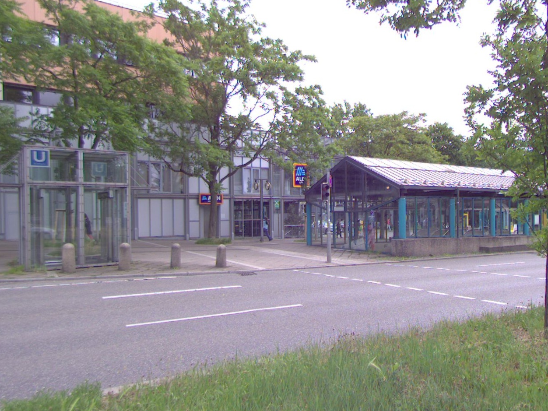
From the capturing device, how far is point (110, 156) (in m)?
16.0

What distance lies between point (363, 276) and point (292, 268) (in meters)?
3.32

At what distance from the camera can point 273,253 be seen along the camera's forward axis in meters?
18.5

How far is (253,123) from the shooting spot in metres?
28.5

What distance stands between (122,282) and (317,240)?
15042 millimetres

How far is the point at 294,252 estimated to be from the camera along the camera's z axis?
61.7 feet

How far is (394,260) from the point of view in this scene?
1598 cm

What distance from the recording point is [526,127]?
191 inches

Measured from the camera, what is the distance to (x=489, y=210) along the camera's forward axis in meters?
21.9

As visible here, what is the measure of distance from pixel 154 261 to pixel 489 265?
35.6 ft

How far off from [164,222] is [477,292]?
2412 cm

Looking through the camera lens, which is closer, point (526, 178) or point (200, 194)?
point (526, 178)

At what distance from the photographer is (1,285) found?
11015 mm

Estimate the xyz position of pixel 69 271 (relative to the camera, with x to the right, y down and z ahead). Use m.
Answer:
(-5.68, 1.78, 12.73)

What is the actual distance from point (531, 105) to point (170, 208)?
27.4 m

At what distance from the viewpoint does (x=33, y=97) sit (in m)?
28.6

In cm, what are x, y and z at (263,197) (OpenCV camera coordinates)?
(-78, -57, 3363)

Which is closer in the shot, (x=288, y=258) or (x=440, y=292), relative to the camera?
(x=440, y=292)

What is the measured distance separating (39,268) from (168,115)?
55.4ft

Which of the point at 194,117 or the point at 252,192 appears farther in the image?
the point at 252,192

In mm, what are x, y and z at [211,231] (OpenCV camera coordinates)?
(-3673, 1497, 26292)

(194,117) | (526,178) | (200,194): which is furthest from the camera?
(200,194)

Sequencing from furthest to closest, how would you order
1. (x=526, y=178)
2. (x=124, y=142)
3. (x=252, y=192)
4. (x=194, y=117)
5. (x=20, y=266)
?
(x=252, y=192), (x=194, y=117), (x=124, y=142), (x=20, y=266), (x=526, y=178)
